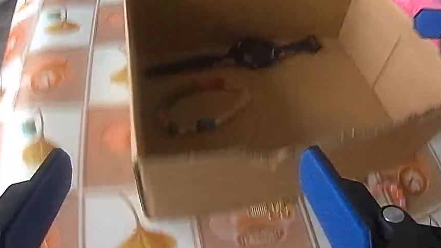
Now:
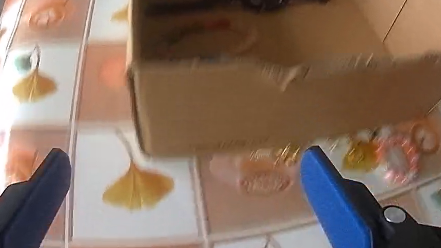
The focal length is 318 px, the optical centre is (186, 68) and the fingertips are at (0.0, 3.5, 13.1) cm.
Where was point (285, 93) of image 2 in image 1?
[276, 171]
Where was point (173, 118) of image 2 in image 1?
[174, 194]
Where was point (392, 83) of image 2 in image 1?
[377, 144]
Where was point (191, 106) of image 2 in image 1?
[190, 186]
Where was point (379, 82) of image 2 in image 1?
[363, 147]
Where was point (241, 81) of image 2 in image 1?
[234, 166]
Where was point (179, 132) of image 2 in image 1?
[181, 204]
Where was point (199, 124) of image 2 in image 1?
[198, 196]
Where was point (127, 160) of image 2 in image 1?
[133, 221]
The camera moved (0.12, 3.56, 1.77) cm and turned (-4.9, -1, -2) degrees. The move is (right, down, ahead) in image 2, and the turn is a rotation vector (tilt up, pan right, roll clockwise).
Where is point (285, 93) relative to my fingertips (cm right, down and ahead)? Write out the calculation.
Match in image 1: (276, 171)
Lens distortion: too large to triangulate
Depth ≈ 17.9 cm
Right of the camera ≈ 5.8 cm
Down from the camera ≈ 1.5 cm
Offset = (right, down, depth) - fingertips = (5.8, 1.5, 17.9) - (0.0, 3.5, 13.1) = (5.8, -2.0, 4.8) cm
Between the fingers? no
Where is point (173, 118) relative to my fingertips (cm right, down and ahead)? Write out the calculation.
Match in image 1: (174, 194)
Lens distortion: too large to triangulate
Depth ≈ 18.6 cm
Right of the camera = (x - centre x) * depth / focal length = (173 - 186) * 18.6 / 318 = -0.8 cm
Down from the camera = (y - centre y) * depth / focal length = (118 - 68) * 18.6 / 318 = 2.9 cm
Offset = (right, down, depth) - fingertips = (-0.8, 2.9, 18.6) - (0.0, 3.5, 13.1) = (-0.8, -0.6, 5.5) cm
Between the fingers? no
